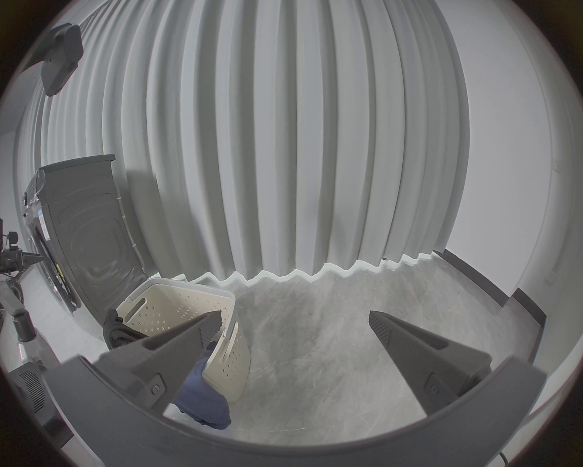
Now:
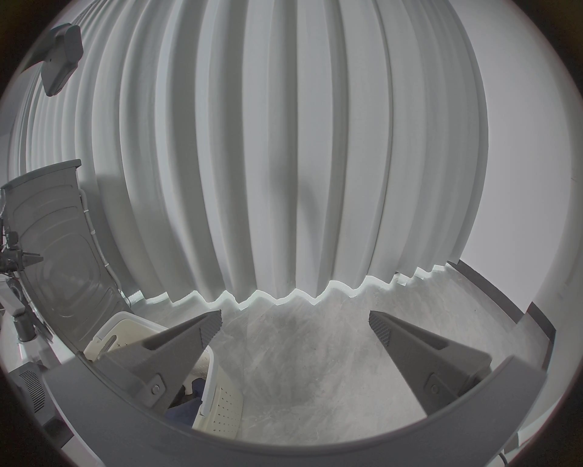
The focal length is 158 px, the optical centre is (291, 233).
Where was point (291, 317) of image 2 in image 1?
[292, 291]
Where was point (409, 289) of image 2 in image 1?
[396, 272]
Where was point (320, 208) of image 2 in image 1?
[314, 199]
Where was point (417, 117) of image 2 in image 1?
[395, 125]
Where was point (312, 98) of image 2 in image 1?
[308, 114]
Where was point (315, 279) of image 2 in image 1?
[311, 260]
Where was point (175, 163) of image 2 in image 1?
[201, 163]
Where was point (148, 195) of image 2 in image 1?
[175, 188]
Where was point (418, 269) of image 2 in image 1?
[404, 256]
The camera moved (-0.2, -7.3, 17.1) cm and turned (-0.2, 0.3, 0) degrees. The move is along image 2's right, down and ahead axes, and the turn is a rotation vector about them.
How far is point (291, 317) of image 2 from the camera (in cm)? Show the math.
Match in image 1: (292, 291)
Lens distortion: too large to triangulate
Estimated depth ~ 70.7 cm
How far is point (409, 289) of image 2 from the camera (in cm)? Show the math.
Match in image 1: (396, 272)
Lens distortion: too large to triangulate
Estimated depth ~ 80.9 cm
